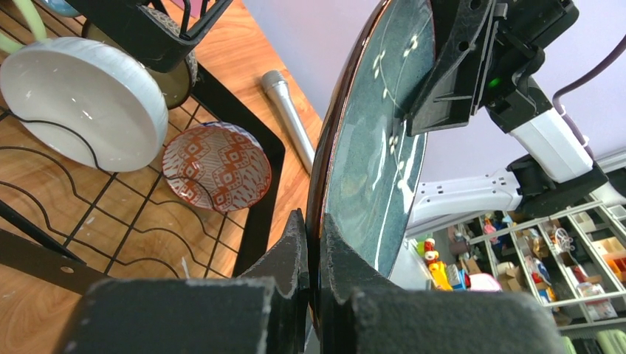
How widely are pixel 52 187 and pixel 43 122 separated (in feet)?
0.188

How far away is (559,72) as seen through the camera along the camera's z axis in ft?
2.195

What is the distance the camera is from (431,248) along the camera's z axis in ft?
3.223

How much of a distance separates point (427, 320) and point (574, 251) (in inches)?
188.55

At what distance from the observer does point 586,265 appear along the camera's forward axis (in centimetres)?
353.0

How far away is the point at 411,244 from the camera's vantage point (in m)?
0.960

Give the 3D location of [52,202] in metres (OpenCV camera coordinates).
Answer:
(-0.232, 0.019, 0.274)

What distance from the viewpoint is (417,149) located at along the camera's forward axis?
251 mm

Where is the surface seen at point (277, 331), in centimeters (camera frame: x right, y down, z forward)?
(-0.4, 1.5, 3.1)

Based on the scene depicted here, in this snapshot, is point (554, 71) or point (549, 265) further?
point (549, 265)

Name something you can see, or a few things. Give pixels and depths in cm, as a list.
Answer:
- white bowl (81,96): 27.5 cm
- red patterned bowl (216,166): 39.7 cm
- large dark blue-grey speckled plate (376,147): 18.5 cm
- silver microphone (289,118): 62.8 cm

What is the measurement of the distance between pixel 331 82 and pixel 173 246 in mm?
610

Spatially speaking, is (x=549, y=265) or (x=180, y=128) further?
(x=549, y=265)

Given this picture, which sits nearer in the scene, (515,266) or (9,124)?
(9,124)

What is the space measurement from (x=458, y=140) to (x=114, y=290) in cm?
86.6

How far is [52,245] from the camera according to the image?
0.206 m

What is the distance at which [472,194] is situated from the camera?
543 mm

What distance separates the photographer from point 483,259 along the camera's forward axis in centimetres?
421.4
